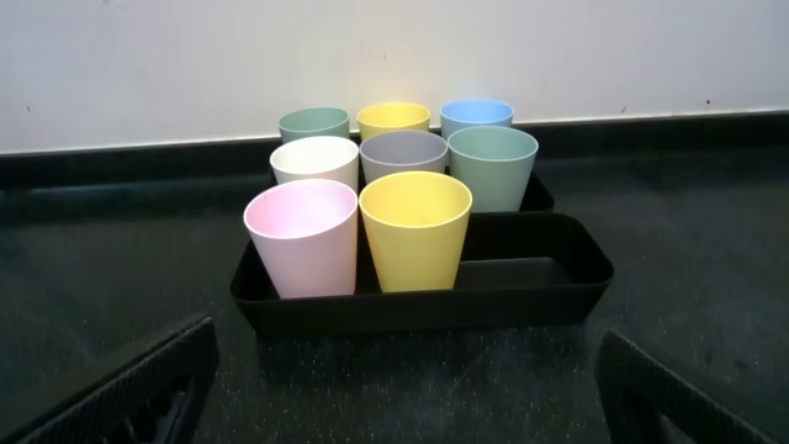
**Pulling the tray at column 535, row 273 to centre it in the picture: is the trailing edge its right or left side?**
Right

**Swinging the camera left or right would put the tray at column 535, row 273 closer to the centre of view. Which is it?**
Right

